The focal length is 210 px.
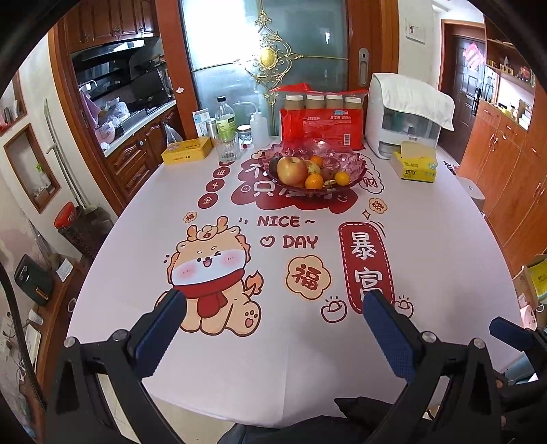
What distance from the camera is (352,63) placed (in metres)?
0.529

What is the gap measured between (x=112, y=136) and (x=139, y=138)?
29.1 centimetres

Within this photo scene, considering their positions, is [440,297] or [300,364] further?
[440,297]

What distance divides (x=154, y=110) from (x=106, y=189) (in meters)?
1.041

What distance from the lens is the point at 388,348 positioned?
7.4 centimetres

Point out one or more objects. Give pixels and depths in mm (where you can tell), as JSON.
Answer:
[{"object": "cloth", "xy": [411, 95], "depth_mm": 420}, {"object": "clear glass fruit bowl", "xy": [345, 163]}, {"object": "apple", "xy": [292, 169], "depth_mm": 414}, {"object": "yellow tissue box", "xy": [415, 164], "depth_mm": 503}, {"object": "table", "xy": [444, 256], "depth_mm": 353}, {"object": "yellow tin", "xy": [186, 150], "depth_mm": 675}]

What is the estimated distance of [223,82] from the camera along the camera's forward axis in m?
0.646

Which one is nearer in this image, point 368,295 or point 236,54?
point 368,295

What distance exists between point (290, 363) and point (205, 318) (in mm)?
160

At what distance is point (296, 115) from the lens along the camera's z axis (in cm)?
55.9

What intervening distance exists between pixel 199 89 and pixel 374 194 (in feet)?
2.469

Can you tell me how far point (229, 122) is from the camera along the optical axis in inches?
26.32

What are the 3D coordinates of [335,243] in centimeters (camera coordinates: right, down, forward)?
(12.7, 2.4, 41.0)

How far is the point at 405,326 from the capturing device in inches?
2.78

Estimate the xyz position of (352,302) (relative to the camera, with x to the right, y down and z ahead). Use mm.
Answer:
(136, 120, 325)

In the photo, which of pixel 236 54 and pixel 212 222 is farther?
pixel 236 54

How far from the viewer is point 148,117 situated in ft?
4.637

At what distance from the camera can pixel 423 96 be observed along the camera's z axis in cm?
41.2
